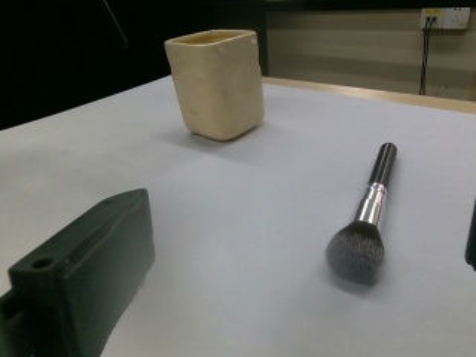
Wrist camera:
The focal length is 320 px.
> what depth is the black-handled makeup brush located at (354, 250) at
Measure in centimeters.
18.4 cm
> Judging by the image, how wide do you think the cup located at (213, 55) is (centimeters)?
9.6 cm
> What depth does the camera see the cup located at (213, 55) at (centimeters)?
31.8 cm
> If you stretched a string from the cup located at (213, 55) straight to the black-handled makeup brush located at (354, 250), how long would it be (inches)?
9.3 in
